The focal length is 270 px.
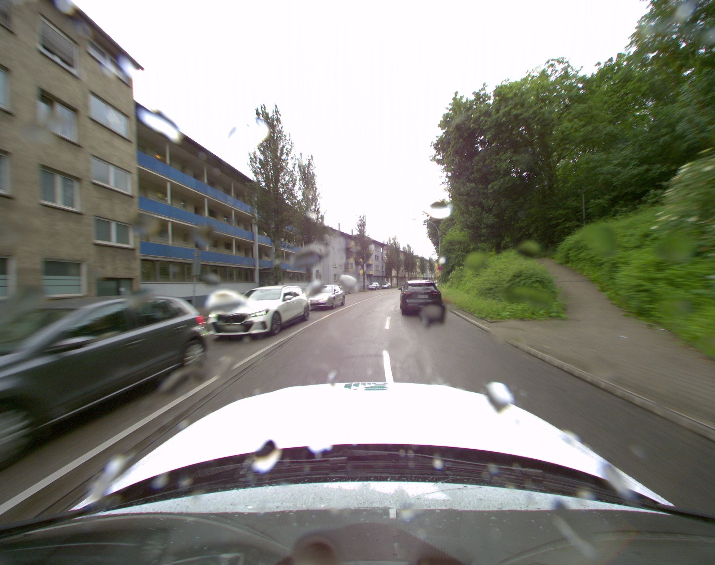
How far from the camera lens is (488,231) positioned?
22.0 m

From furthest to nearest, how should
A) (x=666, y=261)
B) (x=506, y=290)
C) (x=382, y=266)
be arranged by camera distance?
(x=382, y=266)
(x=506, y=290)
(x=666, y=261)

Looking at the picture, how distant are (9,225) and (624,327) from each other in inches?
757

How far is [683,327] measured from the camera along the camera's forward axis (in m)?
5.64

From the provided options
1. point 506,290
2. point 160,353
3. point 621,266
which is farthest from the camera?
point 506,290

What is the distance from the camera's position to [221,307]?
7713mm

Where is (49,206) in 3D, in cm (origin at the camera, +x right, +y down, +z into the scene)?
(-1206, -285, 1032)

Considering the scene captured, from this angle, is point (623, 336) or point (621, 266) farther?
point (621, 266)

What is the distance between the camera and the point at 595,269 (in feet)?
43.1

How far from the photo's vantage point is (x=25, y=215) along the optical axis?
9457mm

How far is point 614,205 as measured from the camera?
19.7 metres

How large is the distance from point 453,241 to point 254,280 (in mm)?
26495

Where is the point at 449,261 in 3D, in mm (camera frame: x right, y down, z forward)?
(12028, -2677, 36909)

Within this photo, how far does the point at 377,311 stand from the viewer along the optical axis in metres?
14.1

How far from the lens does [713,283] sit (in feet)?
19.3

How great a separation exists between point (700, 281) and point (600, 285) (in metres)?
5.45

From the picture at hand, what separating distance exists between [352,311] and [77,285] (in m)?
11.8

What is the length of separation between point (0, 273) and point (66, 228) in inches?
102

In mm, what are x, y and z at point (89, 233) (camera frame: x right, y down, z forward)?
(-11857, -2024, 11615)

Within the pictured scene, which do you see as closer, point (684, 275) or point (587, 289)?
point (684, 275)

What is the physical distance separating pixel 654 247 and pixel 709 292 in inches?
162

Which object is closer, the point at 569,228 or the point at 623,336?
the point at 623,336

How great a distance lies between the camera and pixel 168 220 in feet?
57.7
